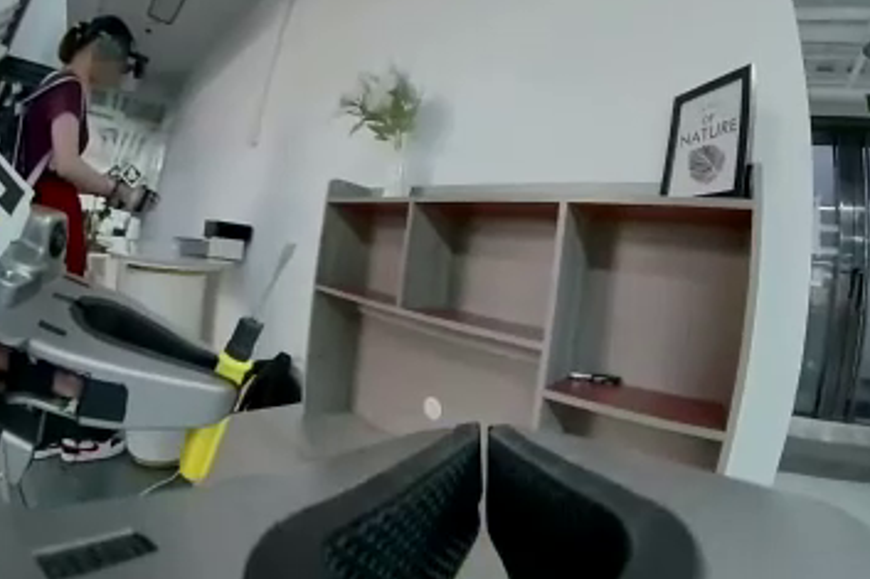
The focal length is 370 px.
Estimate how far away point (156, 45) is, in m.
2.990
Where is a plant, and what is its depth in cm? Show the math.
Location: (385, 102)
Edge pixels: (370, 132), (392, 67)
Apparent size = √((392 - 370)² + (132 - 67)²) = 69 px
True size ≈ 16.3 cm
Depth = focal length × true size / apparent size = 370 × 16.3 / 69 = 87.4 cm
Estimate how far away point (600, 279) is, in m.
0.627
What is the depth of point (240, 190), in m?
1.648
